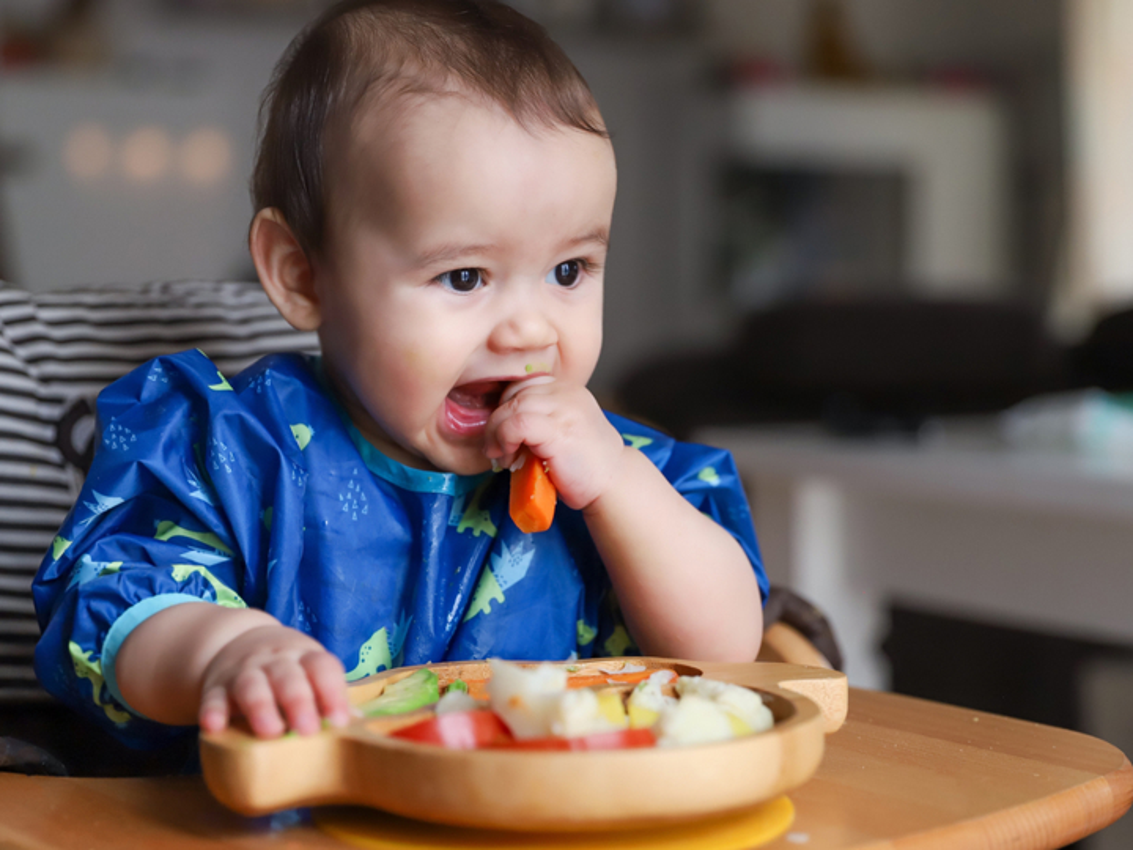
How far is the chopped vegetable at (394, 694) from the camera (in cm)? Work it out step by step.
Edge pixels: (358, 709), (438, 682)
Actual span ~ 2.4 cm
Span in the image = sqrt((438 - 358)**2 + (709 - 682)**2) = 84 px
Focal length ~ 2320 px
Distance from the camera = focal length * actual span / span in the image = 2320 * 2.4 / 84 = 66.3 cm
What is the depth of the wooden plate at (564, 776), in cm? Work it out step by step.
Edge pixels: (199, 744), (825, 744)
Actual span ~ 16.3 cm
Span in the image = 825 - 199 = 626 px
Distance from the camera = focal length * actual span / span in the image = 2320 * 16.3 / 626 = 60.4 cm
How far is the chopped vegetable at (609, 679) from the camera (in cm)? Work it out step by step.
Edge pixels: (566, 680), (649, 676)
Actual span ~ 2.4 cm
Span in the image = sqrt((649 - 566)**2 + (680 - 676)**2) = 83 px
Distance from the camera = focal length * actual span / span in the image = 2320 * 2.4 / 83 = 67.1 cm
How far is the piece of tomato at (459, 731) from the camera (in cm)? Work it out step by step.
Edge pixels: (395, 737), (503, 722)
Actual span ~ 3.0 cm
Span in the image = sqrt((503 - 395)**2 + (737 - 722)**2) = 109 px
Distance from the camera = focal length * actual span / span in the image = 2320 * 3.0 / 109 = 63.9 cm
